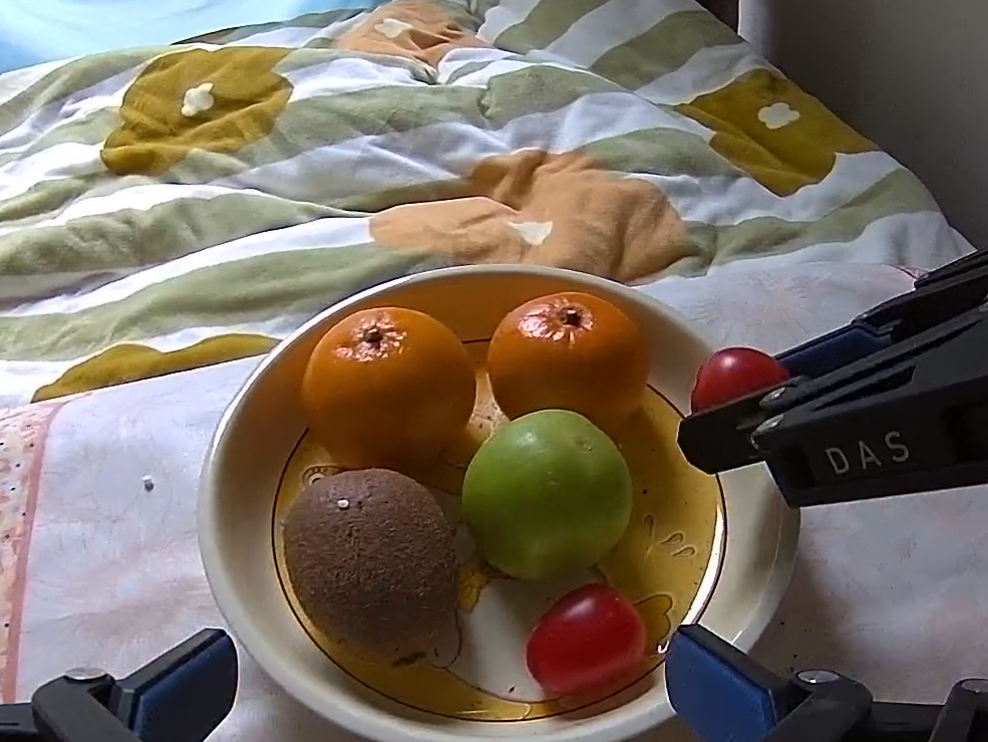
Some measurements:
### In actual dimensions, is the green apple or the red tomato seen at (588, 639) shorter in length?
red tomato

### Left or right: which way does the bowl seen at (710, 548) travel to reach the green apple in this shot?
left

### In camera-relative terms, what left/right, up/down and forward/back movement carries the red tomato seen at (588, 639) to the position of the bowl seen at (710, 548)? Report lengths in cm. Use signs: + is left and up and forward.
[-5.1, +2.1, +3.9]

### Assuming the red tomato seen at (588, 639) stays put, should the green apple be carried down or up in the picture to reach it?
down

